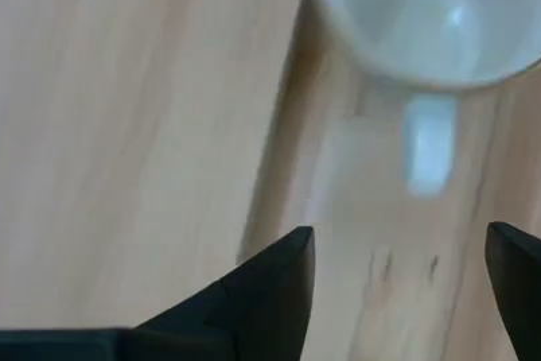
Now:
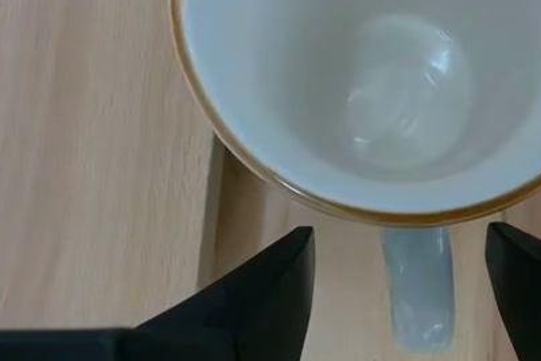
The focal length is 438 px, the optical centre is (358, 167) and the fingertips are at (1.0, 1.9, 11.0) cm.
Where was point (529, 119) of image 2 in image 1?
[516, 56]
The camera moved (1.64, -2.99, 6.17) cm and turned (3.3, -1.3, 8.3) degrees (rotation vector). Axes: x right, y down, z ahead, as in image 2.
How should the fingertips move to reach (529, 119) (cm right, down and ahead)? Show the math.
Match in image 1: (516, 56)
Lens distortion: small
Corrected for the turn = (516, 56) rotated by (-3.3, 1.3, -8.3) degrees = (509, 60)
Parallax in y = 60 - 119 = -59 px
Pixels from centre = 60 - 167 = -107 px
Depth = (focal length * move down - pixels from centre * move ahead) / parallax = (438 * (-2.99) - (-107) * 6.17) / (-59) = (-1309.62 - (-660.19)) / (-59) = -649.43 / (-59) = 11.0 cm
Right of the camera = (x - centre x) * depth / focal length = (529 - 358) * 11.0 / 438 = 4.3 cm
Down from the camera = (y - centre y) * depth / focal length = (119 - 167) * 11.0 / 438 = -1.2 cm
From the fingertips = (right, down, depth) - fingertips = (4.3, -1.2, 11.0) - (1.0, 1.9, 11.0) = (3.3, -3.1, 0.0) cm
Between the fingers? no
